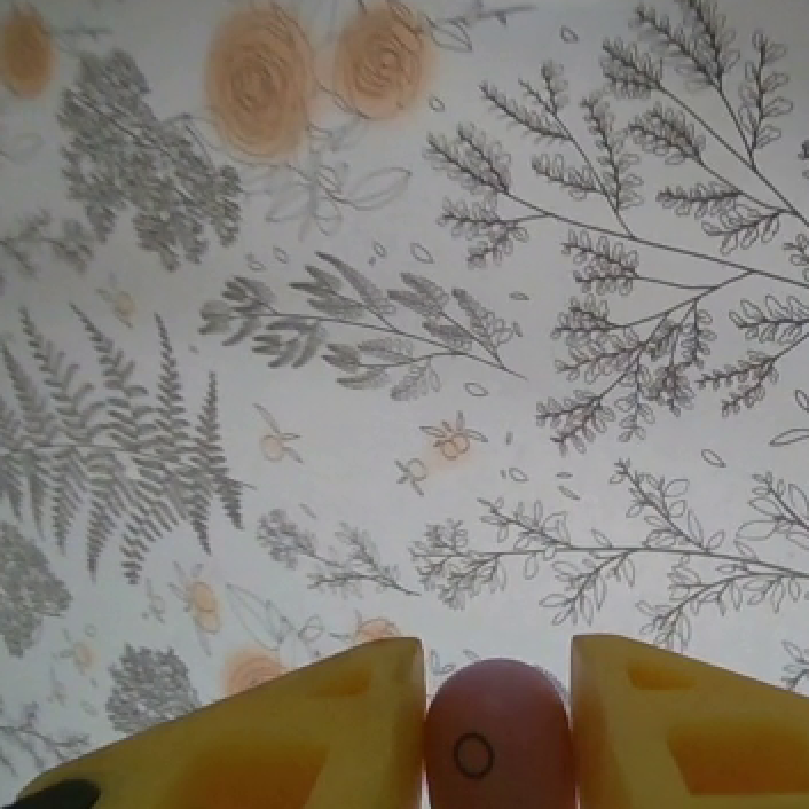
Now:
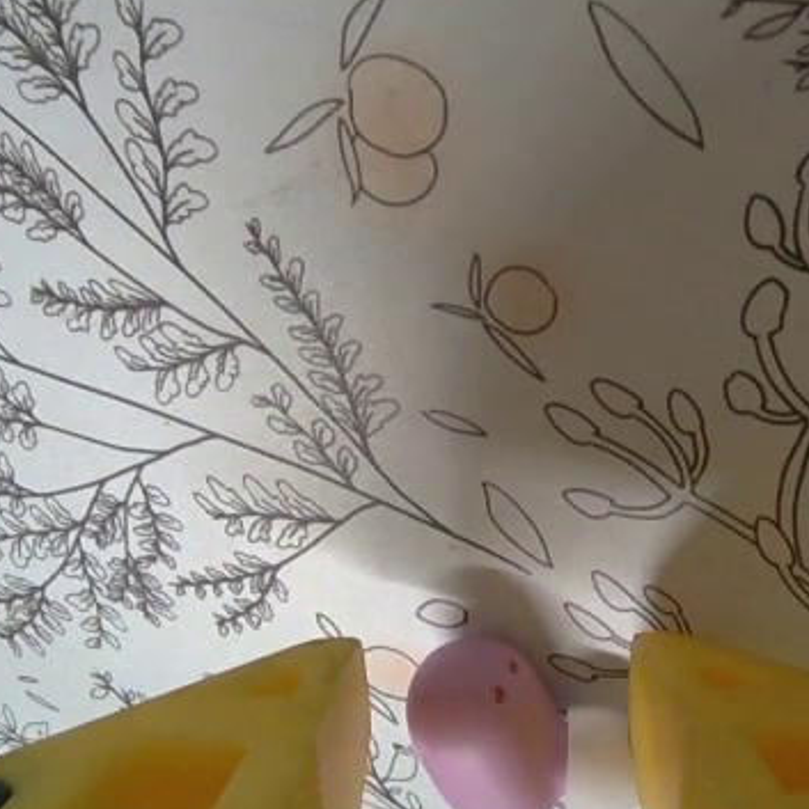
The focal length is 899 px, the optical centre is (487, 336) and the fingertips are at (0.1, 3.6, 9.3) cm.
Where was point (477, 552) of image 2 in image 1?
out of view
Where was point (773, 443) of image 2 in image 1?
out of view
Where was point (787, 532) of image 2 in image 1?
out of view
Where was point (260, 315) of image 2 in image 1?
[798, 193]
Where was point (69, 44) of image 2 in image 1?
[721, 61]
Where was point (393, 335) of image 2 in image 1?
out of view
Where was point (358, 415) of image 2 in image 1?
out of view
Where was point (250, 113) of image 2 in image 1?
out of view
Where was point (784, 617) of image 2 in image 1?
out of view
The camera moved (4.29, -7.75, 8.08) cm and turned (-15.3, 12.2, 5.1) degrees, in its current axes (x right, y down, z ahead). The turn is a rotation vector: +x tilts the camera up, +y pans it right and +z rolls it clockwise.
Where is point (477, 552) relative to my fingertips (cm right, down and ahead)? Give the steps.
Same point in image 1: out of view, so can't triangulate
Depth by eye ≈ 9.7 cm
Right of the camera = (x - centre x) * depth / focal length = (477 - 487) * 9.7 / 899 = -0.1 cm
Down from the camera = (y - centre y) * depth / focal length = (552 - 336) * 9.7 / 899 = 2.3 cm
From the fingertips = (right, down, depth) - fingertips = (-0.1, 2.3, 9.7) - (0.1, 3.6, 9.3) = (-0.2, -1.3, 0.4) cm
Between the fingers? maybe
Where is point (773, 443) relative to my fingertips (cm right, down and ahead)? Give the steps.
Same point in image 1: out of view, so can't triangulate
Depth by eye ≈ 8.1 cm
Right of the camera = (x - centre x) * depth / focal length = (773 - 487) * 8.1 / 899 = 2.6 cm
Down from the camera = (y - centre y) * depth / focal length = (443 - 336) * 8.1 / 899 = 1.0 cm
From the fingertips = (right, down, depth) - fingertips = (2.6, 1.0, 8.1) - (0.1, 3.6, 9.3) = (2.5, -2.6, -1.2) cm
Between the fingers? no
